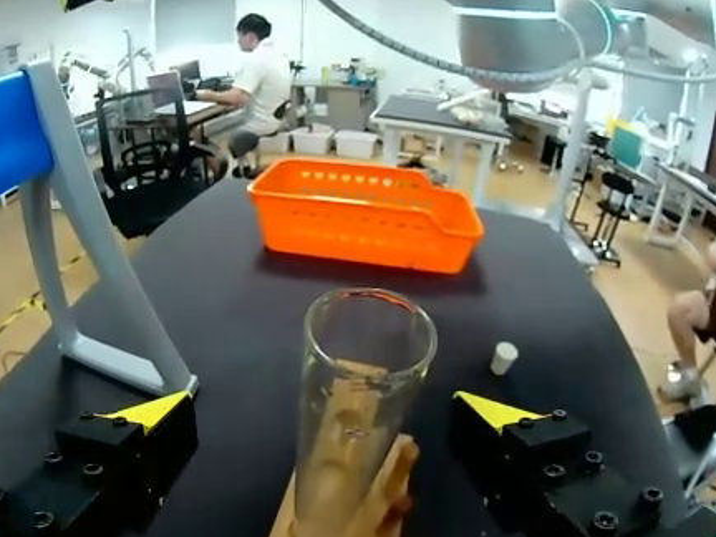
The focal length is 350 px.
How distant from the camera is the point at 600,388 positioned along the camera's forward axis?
0.296m

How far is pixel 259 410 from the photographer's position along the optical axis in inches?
10.23

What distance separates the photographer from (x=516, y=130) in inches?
176.34

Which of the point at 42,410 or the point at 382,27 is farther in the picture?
the point at 382,27

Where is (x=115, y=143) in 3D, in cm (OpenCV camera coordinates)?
(-104.9, -55.9, 120.2)

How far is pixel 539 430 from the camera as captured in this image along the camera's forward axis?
0.070 metres

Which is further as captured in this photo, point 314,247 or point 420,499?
point 314,247

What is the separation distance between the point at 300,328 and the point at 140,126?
1573mm

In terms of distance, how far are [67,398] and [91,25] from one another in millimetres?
5852

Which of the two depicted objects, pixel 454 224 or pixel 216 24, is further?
pixel 216 24

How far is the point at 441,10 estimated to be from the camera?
384.2 cm

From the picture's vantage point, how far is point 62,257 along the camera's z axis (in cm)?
166.8

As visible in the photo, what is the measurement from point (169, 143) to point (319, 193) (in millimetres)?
1325

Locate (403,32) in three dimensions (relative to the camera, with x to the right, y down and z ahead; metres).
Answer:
(0.725, -3.276, 4.086)

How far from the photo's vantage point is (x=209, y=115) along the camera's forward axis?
191.4cm

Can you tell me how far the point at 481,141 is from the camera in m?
1.569

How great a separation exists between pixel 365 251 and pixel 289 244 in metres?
0.100

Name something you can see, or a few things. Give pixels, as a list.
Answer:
- clear test tube (362, 391)
